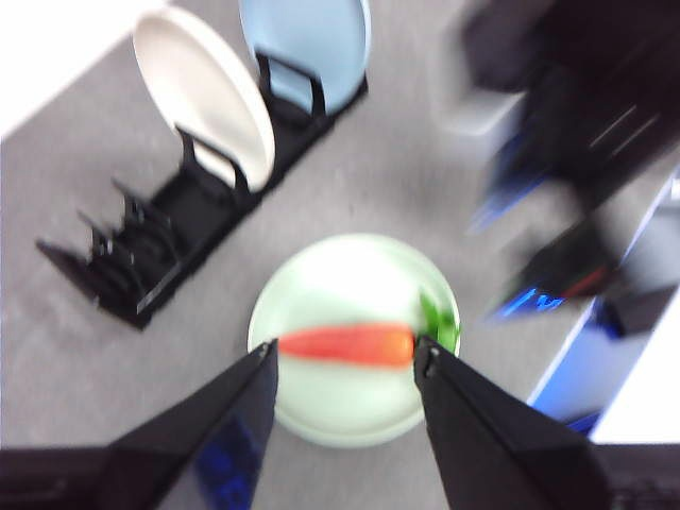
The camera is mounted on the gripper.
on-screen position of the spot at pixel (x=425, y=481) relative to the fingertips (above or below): below
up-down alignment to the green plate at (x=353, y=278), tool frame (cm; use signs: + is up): -12.7
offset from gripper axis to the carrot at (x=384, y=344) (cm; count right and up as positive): +3.3, -15.6
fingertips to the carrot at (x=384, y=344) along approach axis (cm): 26.4
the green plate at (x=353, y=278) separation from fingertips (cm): 36.9
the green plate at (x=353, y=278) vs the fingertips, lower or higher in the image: higher
